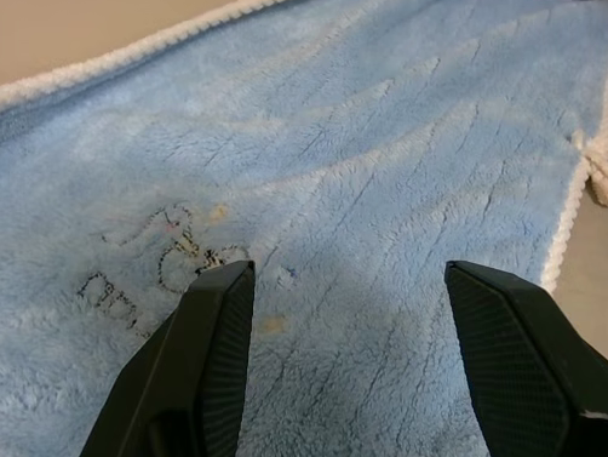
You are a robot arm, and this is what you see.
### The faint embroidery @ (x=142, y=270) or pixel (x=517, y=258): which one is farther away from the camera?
Pixel (x=517, y=258).

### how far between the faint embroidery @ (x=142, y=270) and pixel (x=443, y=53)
177 mm.

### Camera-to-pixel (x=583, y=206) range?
194 mm.

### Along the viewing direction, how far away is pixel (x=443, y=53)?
232 mm.

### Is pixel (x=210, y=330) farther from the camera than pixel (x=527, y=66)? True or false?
False.

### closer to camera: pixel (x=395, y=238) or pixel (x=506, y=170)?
Pixel (x=395, y=238).

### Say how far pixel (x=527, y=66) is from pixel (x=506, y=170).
84 mm.

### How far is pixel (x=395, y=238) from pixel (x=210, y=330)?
102 mm.

